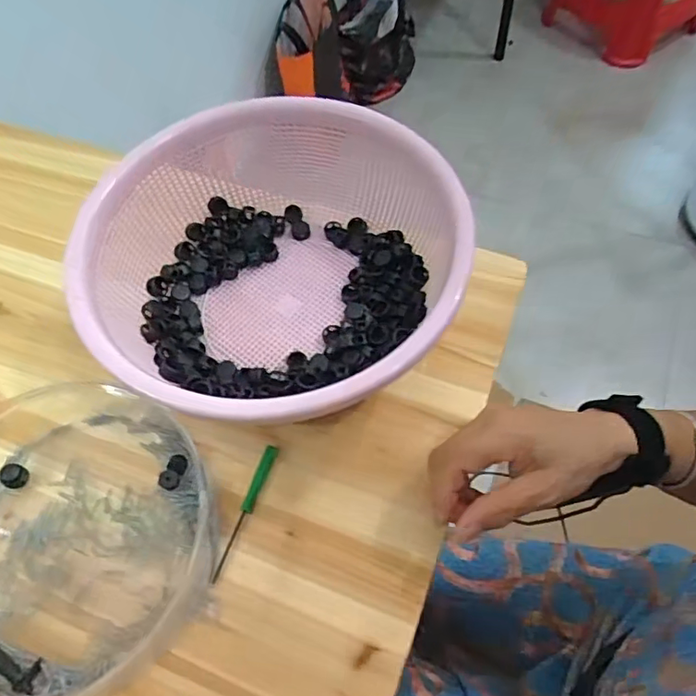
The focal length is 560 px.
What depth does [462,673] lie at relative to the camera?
0.599 meters

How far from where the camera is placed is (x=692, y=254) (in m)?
1.481

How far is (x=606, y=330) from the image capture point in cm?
149.7

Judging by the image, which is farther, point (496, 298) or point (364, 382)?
point (496, 298)

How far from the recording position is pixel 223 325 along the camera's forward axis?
47.5 centimetres

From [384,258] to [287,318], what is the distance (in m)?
0.098

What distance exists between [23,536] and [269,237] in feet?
1.000

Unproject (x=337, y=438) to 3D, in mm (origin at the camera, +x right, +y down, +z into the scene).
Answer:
(-8, 69, 429)

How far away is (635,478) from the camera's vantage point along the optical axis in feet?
1.230

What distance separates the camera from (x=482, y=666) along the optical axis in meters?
0.595

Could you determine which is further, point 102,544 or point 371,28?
point 371,28

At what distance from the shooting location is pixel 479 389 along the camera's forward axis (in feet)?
1.444

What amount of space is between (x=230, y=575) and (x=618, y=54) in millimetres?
2529

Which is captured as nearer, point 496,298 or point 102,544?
point 102,544

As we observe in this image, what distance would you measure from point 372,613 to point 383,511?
6.6 centimetres

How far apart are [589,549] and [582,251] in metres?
1.118

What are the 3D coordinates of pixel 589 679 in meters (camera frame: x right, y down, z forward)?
(0.195, 0.268, 0.454)

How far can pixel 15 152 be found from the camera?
0.605 m

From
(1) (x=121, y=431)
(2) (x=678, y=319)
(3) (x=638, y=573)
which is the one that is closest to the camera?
(1) (x=121, y=431)

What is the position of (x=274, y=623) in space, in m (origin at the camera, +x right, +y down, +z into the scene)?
(-0.048, 0.180, 0.367)

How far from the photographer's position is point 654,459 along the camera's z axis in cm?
36.9

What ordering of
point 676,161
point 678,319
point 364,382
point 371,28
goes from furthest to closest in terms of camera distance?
point 371,28
point 676,161
point 678,319
point 364,382

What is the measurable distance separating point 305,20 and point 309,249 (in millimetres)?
1120
